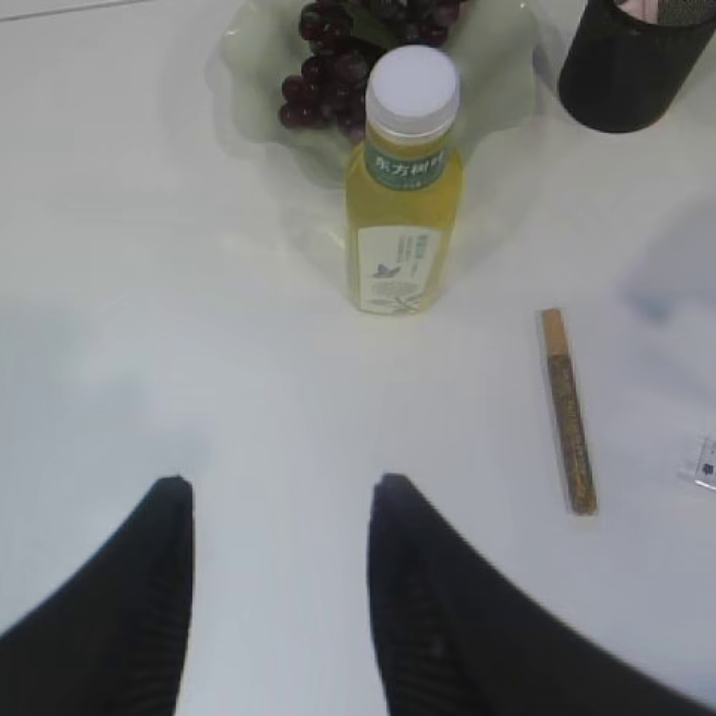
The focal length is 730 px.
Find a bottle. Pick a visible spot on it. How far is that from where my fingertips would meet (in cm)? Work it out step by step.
Where the fingertips would meet: at (279, 526), depth ≈ 12.0 cm
Bottle: at (406, 175), depth ≈ 35.5 cm
Ahead = object depth - fingertip depth = 35.5 - 12.0 = 23.5 cm
Right of the fingertips ≈ 6.6 cm
Down from the fingertips ≈ -10.8 cm
Distance = sqrt(ahead^2 + right^2 + down^2) = sqrt(23.5^2 + 6.6^2 + (-10.8)^2) = 26.7 cm
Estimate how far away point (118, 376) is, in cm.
50.3
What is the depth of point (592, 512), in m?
0.434
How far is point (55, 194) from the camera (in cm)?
56.2
